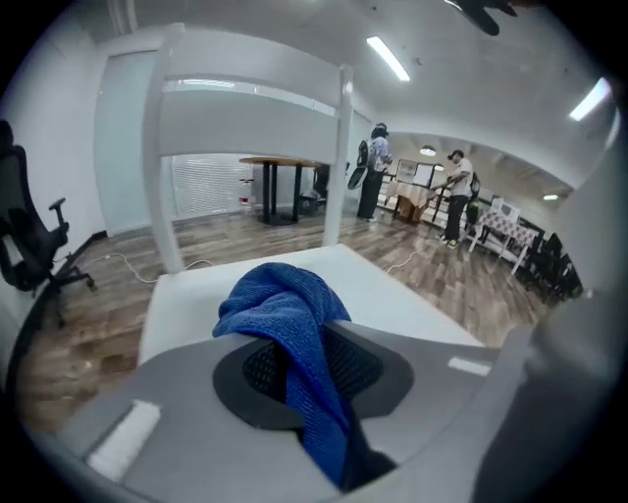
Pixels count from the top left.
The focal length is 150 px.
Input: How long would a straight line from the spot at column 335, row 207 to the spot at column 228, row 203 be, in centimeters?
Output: roughly 218.7 centimeters
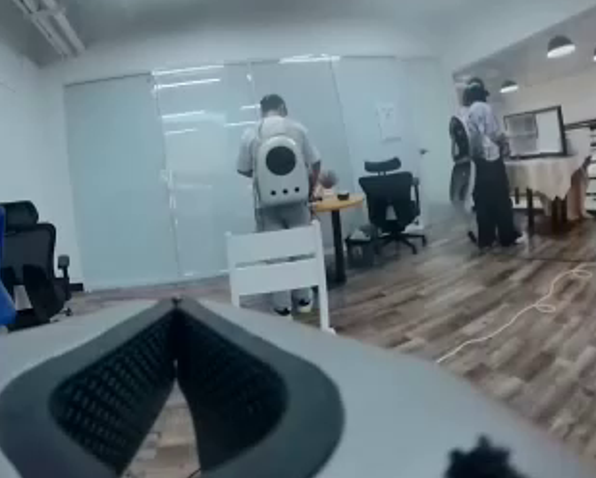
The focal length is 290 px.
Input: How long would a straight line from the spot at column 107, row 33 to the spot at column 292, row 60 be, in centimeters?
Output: roughly 221.8 centimeters
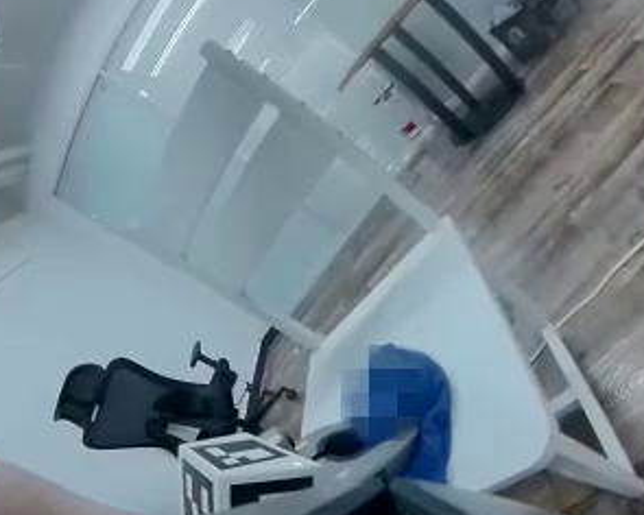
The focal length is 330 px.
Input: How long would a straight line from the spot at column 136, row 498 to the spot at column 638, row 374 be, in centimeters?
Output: roughly 225.6 centimeters
